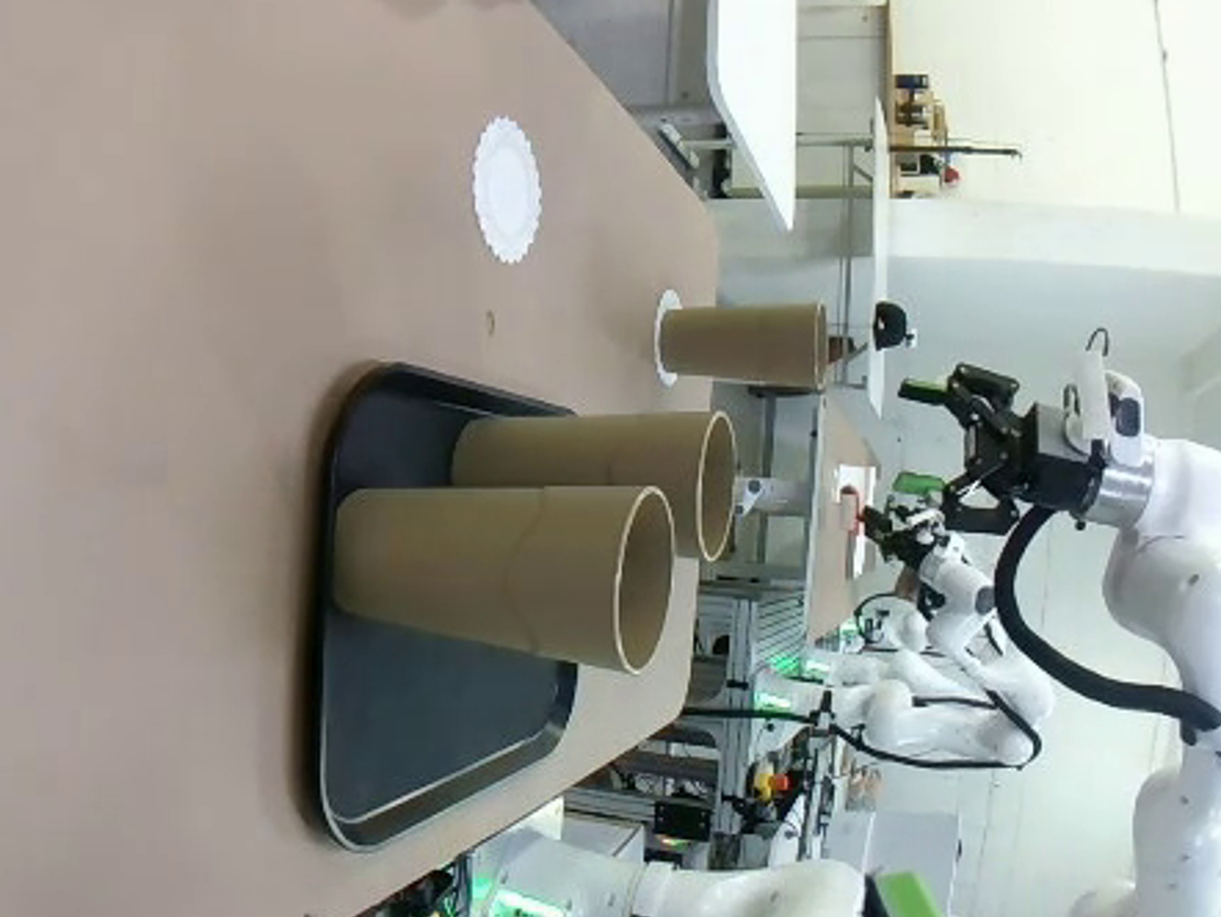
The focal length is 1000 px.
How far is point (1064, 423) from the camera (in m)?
0.765
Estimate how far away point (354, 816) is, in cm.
52.5
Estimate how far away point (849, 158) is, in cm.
361.5
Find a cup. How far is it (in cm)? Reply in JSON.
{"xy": [559, 573], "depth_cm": 42.7}
